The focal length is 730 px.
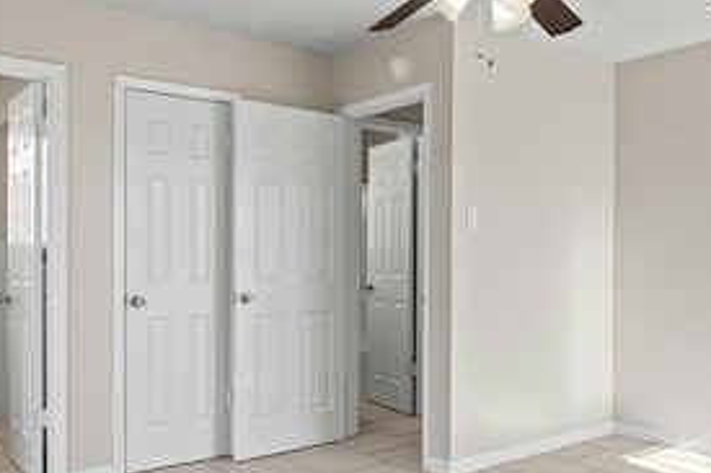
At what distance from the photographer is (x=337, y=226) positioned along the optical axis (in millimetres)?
4725

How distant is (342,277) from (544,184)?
141cm

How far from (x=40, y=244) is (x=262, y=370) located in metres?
1.43

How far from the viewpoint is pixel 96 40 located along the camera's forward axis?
3954 millimetres

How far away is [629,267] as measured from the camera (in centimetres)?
478

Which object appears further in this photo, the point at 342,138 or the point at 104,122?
the point at 342,138

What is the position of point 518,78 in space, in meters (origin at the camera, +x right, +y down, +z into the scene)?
(0.98, -0.93, 4.34)

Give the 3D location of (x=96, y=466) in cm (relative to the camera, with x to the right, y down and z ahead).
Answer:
(-137, 123, 386)

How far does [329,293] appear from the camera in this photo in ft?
15.3

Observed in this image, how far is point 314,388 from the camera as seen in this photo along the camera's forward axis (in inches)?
180

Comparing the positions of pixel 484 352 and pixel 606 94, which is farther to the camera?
pixel 606 94

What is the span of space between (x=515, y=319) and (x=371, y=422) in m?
1.53

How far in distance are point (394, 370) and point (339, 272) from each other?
1366 millimetres

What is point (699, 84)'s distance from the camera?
14.5ft

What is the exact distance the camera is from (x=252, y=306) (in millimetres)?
4323

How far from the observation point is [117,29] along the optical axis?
4.02m

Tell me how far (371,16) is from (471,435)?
2.40 m

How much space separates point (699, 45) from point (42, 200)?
389cm

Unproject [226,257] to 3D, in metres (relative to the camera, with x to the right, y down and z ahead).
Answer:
(-0.77, 0.13, 4.38)

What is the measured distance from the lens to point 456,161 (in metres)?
4.02
